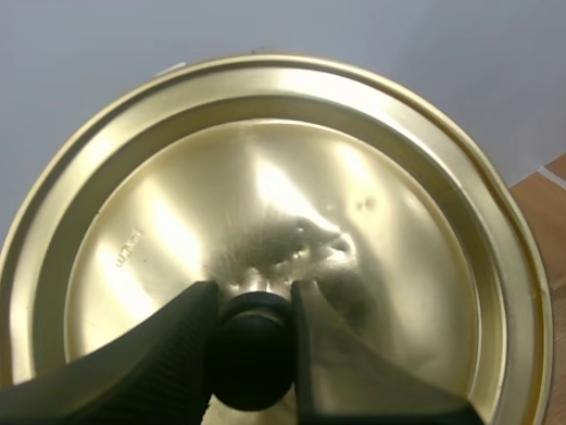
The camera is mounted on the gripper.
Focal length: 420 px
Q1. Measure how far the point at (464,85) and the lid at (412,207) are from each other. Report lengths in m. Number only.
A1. 0.366

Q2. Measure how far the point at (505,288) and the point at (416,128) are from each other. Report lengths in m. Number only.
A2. 0.058

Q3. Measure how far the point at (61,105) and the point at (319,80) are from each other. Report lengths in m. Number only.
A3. 0.234

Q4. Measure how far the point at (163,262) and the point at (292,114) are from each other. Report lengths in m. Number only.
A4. 0.067

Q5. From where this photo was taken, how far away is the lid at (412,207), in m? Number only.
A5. 0.141

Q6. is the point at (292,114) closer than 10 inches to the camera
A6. Yes.

